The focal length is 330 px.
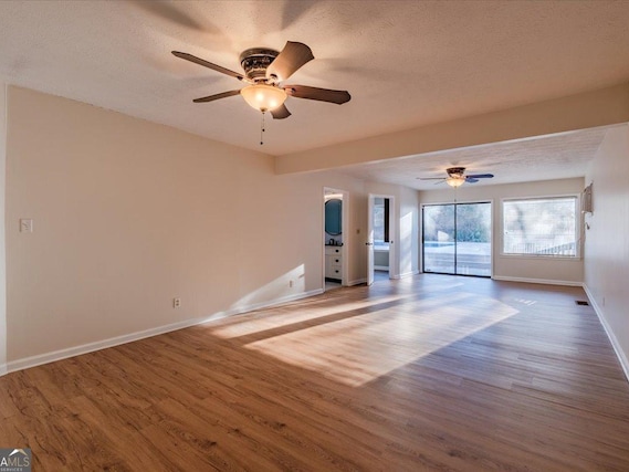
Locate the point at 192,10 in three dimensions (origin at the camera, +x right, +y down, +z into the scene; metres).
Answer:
(-0.70, -1.29, 1.88)

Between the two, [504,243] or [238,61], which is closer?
[238,61]

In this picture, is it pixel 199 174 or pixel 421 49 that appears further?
pixel 199 174

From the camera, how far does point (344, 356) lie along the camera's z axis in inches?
127

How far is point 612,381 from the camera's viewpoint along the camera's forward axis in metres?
2.68

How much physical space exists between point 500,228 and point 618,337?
543 cm

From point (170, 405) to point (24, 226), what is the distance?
2.13 m

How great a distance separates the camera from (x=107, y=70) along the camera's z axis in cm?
259

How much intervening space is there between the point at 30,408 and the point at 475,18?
12.7ft

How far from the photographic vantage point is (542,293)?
6.38 metres

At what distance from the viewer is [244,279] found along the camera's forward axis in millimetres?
4998

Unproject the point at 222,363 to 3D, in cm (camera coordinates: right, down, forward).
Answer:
(-87, 121, 309)

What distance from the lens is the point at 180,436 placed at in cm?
201

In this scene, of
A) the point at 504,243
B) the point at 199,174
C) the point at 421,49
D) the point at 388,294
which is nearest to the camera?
the point at 421,49

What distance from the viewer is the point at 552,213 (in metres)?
7.71

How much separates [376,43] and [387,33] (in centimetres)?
12

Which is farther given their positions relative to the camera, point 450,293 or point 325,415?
point 450,293

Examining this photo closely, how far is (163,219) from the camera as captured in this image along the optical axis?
3.96m

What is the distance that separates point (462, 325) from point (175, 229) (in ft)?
12.7

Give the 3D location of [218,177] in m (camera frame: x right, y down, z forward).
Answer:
(-1.35, -0.82, 4.58)

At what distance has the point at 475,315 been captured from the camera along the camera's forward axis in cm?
474

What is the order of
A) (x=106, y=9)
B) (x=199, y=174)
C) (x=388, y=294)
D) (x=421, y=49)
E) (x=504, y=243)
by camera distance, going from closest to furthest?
(x=106, y=9)
(x=421, y=49)
(x=199, y=174)
(x=388, y=294)
(x=504, y=243)

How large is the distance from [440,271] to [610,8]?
8185 mm
